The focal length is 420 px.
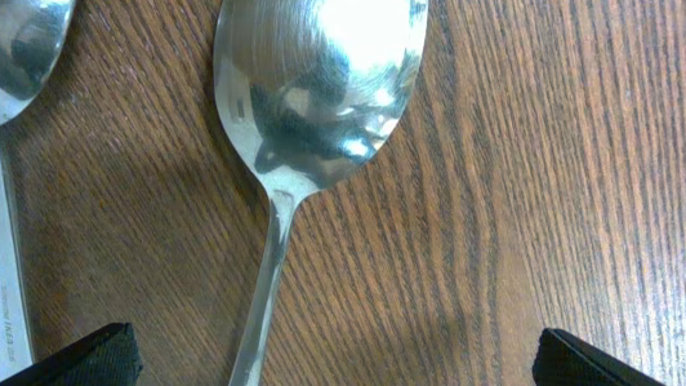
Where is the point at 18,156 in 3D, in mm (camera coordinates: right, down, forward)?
(-85, -9, 107)

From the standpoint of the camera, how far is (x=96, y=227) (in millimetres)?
114

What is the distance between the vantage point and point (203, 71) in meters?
0.097

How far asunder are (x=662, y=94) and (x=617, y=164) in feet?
0.058

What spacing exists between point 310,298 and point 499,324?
0.055m

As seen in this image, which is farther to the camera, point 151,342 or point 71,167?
point 151,342

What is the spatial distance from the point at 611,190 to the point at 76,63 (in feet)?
0.436

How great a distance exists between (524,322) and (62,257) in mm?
134

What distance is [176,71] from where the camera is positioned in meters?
0.097

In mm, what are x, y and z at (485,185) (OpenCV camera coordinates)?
(35, -2, 105)

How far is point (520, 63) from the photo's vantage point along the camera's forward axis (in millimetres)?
93

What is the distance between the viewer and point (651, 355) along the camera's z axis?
0.124 meters

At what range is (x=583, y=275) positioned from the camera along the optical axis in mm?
114

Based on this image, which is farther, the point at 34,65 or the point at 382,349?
the point at 382,349

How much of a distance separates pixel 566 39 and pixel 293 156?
6.4 centimetres

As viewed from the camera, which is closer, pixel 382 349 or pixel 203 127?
pixel 203 127

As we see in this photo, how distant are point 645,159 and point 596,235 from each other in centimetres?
2.2

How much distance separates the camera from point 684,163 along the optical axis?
0.331 feet

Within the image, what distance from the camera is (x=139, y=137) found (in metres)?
0.103

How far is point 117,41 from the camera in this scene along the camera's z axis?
95 mm

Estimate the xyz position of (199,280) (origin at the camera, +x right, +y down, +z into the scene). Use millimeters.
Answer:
(-41, 25, 119)
